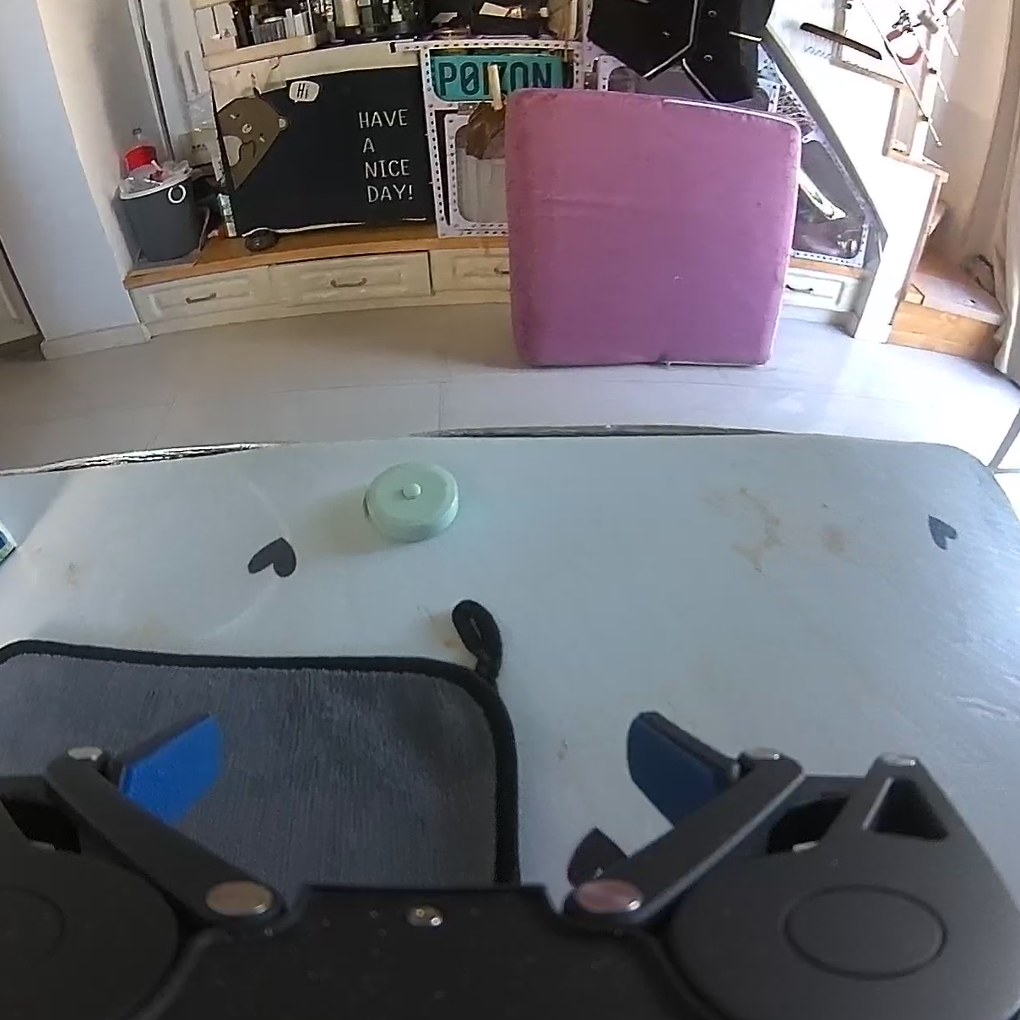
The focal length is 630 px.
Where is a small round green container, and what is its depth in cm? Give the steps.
Position in the image: (410, 503)
Edges: (364, 513), (458, 490)
Size in the image = sqrt((458 - 364)^2 + (513 - 490)^2) = 97 px
True size ≈ 5.3 cm
Distance from the camera = focal length * true size / size in the image = 630 * 5.3 / 97 = 34.4 cm
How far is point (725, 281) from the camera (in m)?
1.40
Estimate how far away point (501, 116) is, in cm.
128.5
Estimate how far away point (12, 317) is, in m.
1.81
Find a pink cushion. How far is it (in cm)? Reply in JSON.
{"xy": [648, 230], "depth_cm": 131.2}
